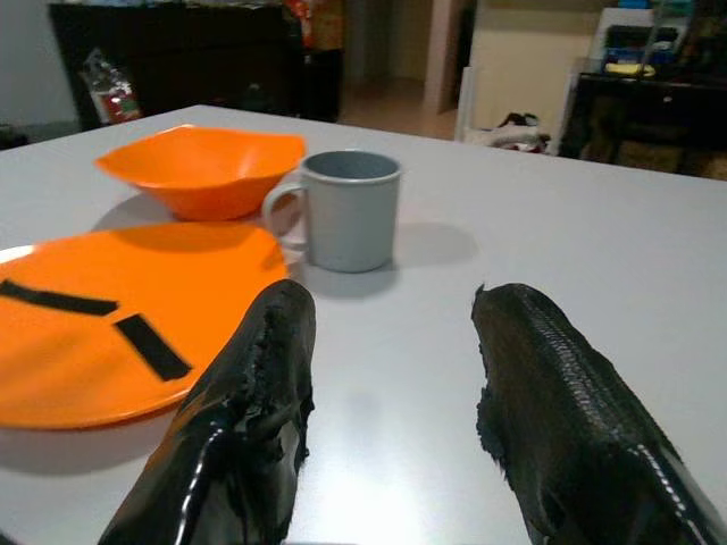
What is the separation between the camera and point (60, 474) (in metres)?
0.210

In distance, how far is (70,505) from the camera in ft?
0.649

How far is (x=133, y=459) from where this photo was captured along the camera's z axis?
21.6cm

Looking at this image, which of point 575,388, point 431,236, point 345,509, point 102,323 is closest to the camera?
point 575,388

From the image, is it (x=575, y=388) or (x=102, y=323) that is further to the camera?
(x=102, y=323)

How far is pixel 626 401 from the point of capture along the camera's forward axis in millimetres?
61

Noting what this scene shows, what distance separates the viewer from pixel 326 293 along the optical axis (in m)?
0.344

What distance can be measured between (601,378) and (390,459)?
0.176 meters

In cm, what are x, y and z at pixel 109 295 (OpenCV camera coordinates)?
(-17.7, 1.8, 32.5)

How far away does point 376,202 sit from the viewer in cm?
34.8

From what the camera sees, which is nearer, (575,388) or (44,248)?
(575,388)

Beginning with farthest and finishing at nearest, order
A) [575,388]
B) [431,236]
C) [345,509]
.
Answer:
[431,236], [345,509], [575,388]

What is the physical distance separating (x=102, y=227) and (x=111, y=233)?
0.042m

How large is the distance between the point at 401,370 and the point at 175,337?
14.1 cm

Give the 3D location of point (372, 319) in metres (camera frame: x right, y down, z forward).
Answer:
(0.007, 0.034, 0.318)

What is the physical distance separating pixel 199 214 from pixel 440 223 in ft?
0.744

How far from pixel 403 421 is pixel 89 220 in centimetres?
36.2

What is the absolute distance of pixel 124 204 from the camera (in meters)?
0.468

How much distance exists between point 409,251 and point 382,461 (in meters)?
0.217

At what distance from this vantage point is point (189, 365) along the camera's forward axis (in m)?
0.267

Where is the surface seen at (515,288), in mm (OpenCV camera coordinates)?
(29, 3, 86)

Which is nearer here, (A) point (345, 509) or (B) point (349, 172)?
(A) point (345, 509)

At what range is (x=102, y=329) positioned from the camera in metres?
0.293
